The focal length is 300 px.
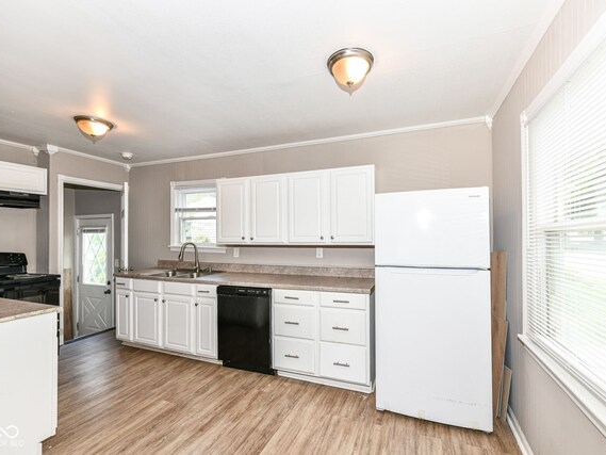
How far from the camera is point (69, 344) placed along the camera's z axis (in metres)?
3.93

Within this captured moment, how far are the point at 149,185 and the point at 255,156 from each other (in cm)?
185

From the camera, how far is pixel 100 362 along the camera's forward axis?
3399 millimetres

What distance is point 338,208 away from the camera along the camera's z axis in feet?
10.1

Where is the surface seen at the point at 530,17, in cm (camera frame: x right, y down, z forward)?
(120, -110, 153)

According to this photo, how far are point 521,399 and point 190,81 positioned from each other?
3.23 meters

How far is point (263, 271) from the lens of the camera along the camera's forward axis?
377 cm

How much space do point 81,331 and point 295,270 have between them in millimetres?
4305

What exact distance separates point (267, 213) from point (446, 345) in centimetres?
220

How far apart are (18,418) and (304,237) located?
2430 millimetres

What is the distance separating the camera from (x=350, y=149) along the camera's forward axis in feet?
11.2

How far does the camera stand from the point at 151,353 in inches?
145

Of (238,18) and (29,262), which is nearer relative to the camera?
(238,18)

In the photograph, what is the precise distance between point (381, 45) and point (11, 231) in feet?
14.9

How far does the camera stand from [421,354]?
2.16 m

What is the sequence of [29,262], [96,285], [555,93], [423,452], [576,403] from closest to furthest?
[576,403] → [555,93] → [423,452] → [29,262] → [96,285]

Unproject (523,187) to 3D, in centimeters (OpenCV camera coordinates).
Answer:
(145, -27, 190)

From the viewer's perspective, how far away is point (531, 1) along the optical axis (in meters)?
1.42

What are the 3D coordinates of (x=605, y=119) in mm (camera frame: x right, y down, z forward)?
(1184, -421, 1123)

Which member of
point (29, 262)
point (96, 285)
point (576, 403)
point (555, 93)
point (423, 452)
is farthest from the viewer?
point (96, 285)

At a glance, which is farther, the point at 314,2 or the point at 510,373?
the point at 510,373

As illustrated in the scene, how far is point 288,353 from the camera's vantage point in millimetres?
2933

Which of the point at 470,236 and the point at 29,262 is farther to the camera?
the point at 29,262
